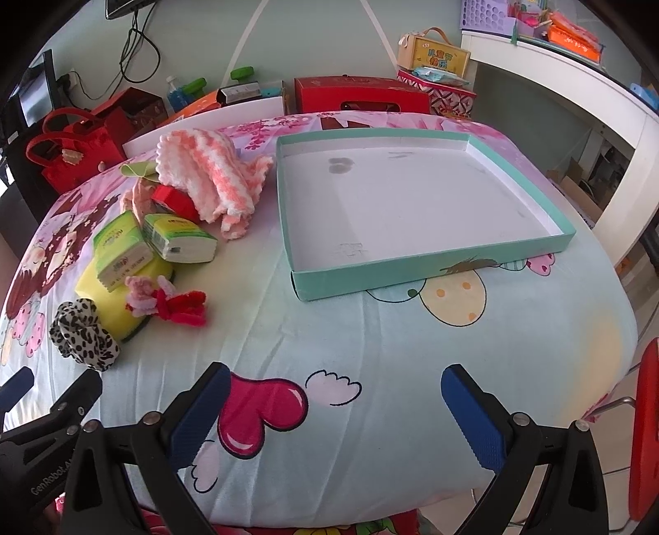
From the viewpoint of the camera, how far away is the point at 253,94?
48.3cm

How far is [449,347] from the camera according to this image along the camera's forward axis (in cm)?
14.9

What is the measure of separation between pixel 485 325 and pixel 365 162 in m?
0.229

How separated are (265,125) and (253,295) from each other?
0.381m

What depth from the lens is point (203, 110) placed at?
1.289 ft

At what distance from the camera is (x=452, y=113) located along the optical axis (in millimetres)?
568

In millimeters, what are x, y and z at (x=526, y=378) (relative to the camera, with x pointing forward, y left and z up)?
(131, -134, -61)

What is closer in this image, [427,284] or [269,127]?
[427,284]

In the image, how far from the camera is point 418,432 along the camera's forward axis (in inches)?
4.72

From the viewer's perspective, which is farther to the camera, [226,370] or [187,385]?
[187,385]

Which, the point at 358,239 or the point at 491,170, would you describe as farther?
the point at 491,170

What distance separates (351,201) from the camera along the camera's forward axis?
23.2cm

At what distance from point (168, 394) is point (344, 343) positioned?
12.2cm

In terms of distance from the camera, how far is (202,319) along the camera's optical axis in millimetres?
149

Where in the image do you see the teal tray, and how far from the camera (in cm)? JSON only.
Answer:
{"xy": [416, 268], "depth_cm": 16.3}

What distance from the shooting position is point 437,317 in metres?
0.162

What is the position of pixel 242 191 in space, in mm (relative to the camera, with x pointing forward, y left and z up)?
(189, 76, 82)

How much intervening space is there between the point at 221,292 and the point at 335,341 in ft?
0.302
